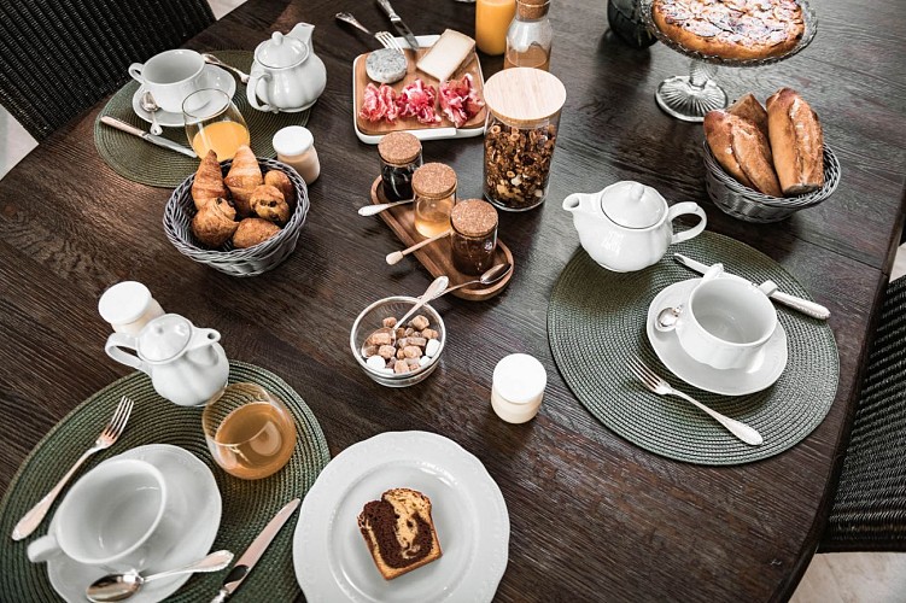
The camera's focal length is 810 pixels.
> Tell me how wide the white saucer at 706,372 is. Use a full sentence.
The physical width of the white saucer at 706,372 comes out to 16.1 cm.
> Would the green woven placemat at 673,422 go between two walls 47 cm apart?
yes
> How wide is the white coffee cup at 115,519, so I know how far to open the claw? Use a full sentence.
The white coffee cup at 115,519 measures 10.5 cm across.
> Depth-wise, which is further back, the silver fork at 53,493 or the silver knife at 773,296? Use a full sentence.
Of the silver fork at 53,493 and the silver knife at 773,296, the camera is farther from the silver knife.
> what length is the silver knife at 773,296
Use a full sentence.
Measured end to end, the silver knife at 773,296 is approximately 20.1 cm.
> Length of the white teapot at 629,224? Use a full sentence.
The physical length of the white teapot at 629,224 comes to roughly 15.6 cm.
